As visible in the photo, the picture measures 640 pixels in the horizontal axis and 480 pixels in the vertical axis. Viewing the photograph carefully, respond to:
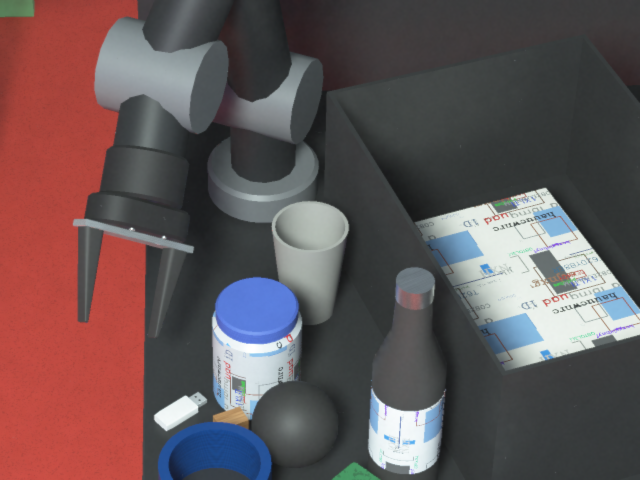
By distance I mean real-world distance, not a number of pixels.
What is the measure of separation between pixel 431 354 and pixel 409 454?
10.2cm

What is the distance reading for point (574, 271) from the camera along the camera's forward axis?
74.55 inches

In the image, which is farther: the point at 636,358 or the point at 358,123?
the point at 358,123

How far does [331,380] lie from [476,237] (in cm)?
19.6

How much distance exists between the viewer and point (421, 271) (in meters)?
1.635

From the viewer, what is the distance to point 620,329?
6.011ft

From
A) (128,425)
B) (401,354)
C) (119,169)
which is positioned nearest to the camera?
(401,354)

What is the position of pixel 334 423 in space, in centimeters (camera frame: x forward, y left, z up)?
(176.1, -1.2, -15.4)

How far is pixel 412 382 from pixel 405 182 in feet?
1.245

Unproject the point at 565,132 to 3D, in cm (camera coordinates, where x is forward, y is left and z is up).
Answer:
(204.1, -23.9, 10.4)

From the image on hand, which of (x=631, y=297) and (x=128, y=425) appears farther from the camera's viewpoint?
(x=128, y=425)

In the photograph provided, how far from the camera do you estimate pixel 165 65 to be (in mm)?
1767

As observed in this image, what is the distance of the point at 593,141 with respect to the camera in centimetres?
199.9

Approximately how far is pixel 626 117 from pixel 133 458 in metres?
1.314

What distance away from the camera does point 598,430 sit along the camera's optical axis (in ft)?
5.675

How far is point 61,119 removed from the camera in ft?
11.827

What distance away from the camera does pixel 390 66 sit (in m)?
2.274
